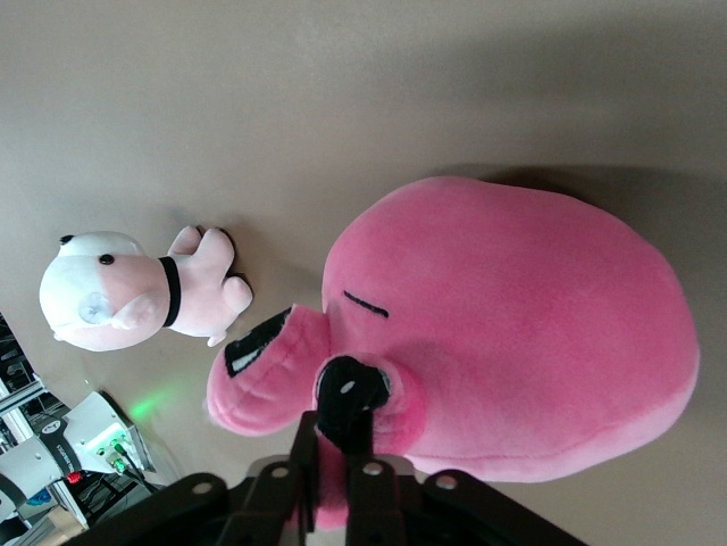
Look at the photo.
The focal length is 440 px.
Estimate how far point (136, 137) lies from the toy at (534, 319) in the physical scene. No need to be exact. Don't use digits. Twenty inches.
